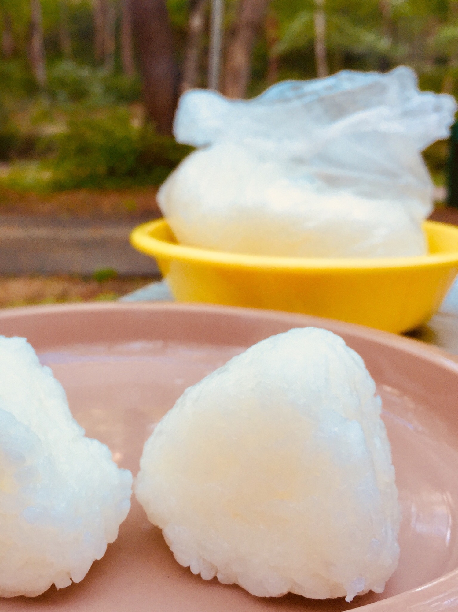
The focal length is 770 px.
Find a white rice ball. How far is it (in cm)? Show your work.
Position in the image: (278, 472)
Opposite edges: (242, 355), (317, 597)
Size in pixels = sqrt((317 - 242)^2 + (597 - 355)^2) = 253 px
Real size: about 7.5 cm
Distance from the camera = focal length * real size / size in pixels = 770 * 7.5 / 253 = 22.8 cm
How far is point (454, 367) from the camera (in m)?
0.239
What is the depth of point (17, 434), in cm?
22.5
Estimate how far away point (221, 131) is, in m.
0.283
